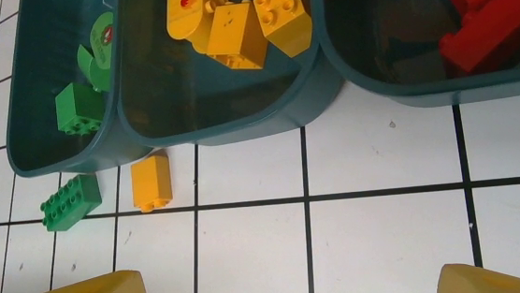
**If you slide a sheet of paper up over the printed photo from its bottom edge, which of the green brick seen at (77, 198) or the yellow brick seen at (282, 7) gets hidden first?**
The green brick

**From the viewpoint of someone standing in front of the camera but facing away from the lens, on which side, left or right, does the green brick seen at (77, 198) sit relative to the yellow brick seen at (282, 7)?**
Left

**If this photo were flipped vertically, which side of the yellow brick seen at (282, 7) would the green brick seen at (77, 198) appear on, left or right?**
Left

